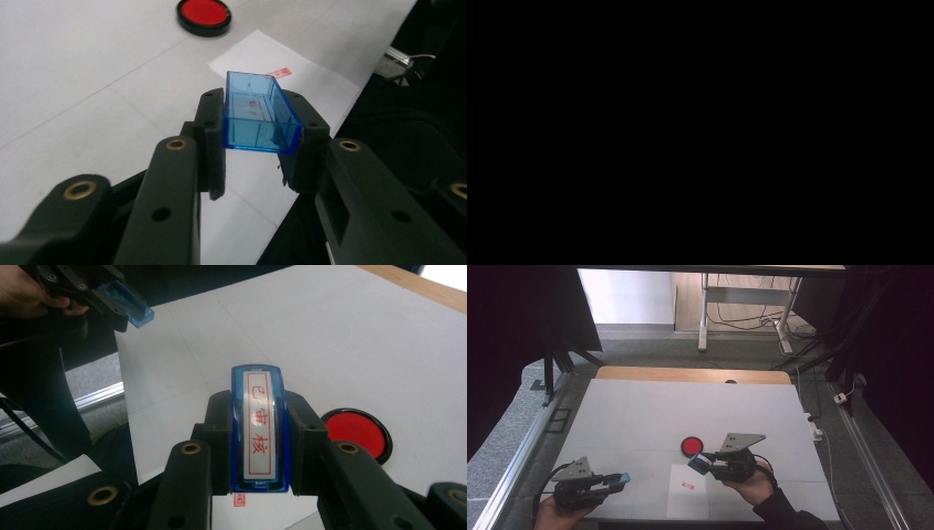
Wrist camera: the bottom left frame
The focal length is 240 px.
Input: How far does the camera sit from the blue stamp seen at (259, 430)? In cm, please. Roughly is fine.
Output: 8 centimeters
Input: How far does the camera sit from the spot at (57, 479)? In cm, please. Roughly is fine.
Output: 26 centimeters
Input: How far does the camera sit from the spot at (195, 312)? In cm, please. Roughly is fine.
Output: 44 centimeters
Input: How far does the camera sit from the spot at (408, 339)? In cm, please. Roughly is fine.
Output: 33 centimeters
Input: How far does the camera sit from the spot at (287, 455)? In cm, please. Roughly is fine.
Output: 8 centimeters
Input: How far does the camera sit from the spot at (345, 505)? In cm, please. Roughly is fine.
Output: 6 centimeters
